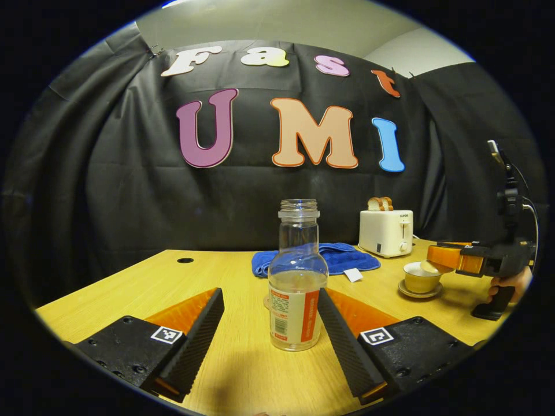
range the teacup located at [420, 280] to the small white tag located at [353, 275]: 16.3 centimeters.
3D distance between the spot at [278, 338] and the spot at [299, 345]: 2.4 centimeters.
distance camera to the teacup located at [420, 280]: 19.9 centimeters.
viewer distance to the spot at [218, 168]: 58.4 centimeters.
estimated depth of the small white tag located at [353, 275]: 34.7 centimeters.
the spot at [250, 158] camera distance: 58.7 centimeters.
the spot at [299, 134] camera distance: 60.5 centimeters.
